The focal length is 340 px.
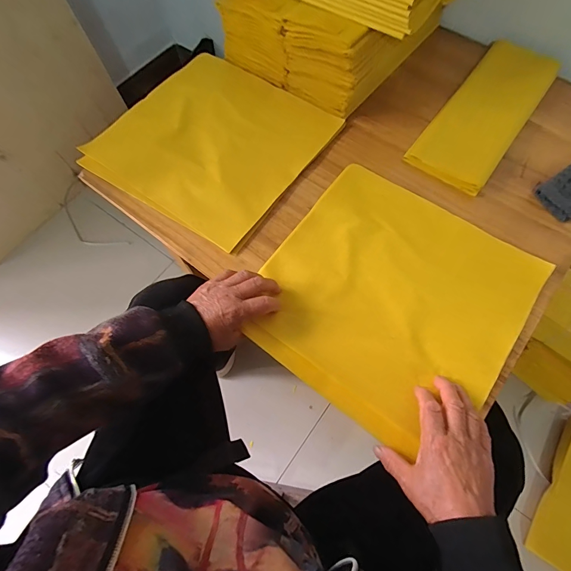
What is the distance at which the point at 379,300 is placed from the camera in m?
0.45

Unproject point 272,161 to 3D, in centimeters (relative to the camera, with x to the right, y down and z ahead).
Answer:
(-1.9, -19.2, 53.7)

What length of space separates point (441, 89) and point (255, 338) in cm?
54.4

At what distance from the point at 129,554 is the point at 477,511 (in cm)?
28.0

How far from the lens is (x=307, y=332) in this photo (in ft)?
1.42

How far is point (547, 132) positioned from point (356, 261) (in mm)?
398

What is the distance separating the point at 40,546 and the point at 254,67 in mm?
676

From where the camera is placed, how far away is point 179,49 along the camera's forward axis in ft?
3.99

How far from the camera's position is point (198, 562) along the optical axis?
247 mm

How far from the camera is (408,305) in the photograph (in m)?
0.44

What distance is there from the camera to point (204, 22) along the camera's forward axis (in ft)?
3.94

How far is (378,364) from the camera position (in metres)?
0.41

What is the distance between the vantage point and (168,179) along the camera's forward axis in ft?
1.77

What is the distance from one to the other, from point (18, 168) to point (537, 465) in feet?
4.87

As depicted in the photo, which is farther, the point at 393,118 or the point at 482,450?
the point at 393,118

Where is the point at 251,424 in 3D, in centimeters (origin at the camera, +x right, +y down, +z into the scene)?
(-8.3, 34.5, 84.1)

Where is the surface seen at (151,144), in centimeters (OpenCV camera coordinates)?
(-21.0, -22.1, 55.4)

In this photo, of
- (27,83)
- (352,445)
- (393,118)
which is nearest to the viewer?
(393,118)

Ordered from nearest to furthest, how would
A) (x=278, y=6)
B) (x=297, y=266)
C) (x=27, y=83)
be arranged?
(x=297, y=266) < (x=278, y=6) < (x=27, y=83)

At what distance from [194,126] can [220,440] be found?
1.601 feet

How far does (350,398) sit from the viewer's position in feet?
1.31

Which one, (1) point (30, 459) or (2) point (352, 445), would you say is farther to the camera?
(2) point (352, 445)

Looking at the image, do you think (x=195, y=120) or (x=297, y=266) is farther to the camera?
(x=195, y=120)
